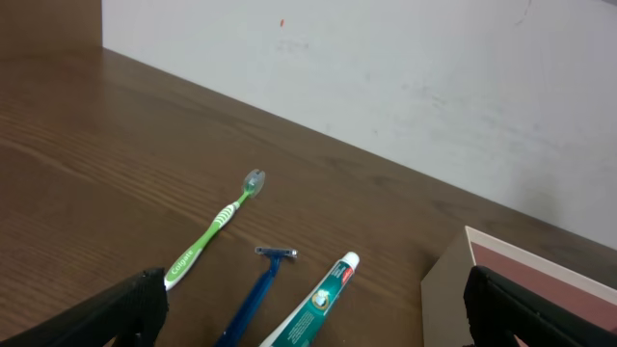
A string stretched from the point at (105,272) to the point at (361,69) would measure 474 mm.
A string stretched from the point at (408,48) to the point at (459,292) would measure 406 mm.
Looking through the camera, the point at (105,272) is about 254 mm away.
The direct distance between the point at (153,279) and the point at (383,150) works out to 563 mm.
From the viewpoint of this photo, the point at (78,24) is 576 mm away.
